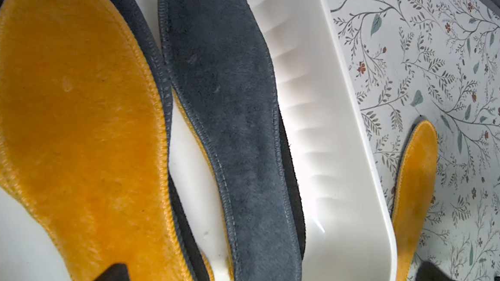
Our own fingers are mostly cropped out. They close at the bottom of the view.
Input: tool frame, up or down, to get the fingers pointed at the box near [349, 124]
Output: down
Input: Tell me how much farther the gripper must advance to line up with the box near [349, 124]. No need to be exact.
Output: 14 cm
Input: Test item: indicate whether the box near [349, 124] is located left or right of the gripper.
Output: right
